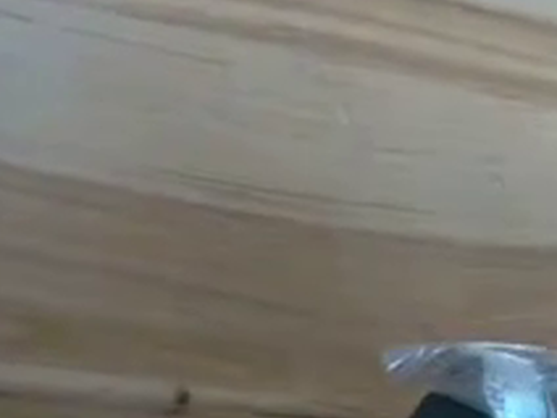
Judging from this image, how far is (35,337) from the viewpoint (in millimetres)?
109

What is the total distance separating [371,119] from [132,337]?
0.041 m

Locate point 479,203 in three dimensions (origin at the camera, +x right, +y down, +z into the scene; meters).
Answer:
(0.027, -0.001, 0.113)

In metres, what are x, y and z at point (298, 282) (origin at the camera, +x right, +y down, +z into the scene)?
(0.003, 0.010, 0.111)

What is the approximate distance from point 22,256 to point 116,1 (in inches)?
1.28

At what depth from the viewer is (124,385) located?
110 millimetres

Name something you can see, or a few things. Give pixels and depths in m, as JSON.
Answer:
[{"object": "wrapped toothbrush", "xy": [518, 414], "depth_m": 0.086}]

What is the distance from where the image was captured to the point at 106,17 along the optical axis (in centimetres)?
10.7

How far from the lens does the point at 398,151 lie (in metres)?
0.112

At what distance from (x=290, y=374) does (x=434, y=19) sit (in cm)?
5.0

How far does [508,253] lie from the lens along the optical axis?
0.114 meters

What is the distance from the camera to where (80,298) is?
0.357 feet

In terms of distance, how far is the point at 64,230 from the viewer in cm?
10.8

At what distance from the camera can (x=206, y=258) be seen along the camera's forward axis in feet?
0.361

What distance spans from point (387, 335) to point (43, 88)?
0.171 feet
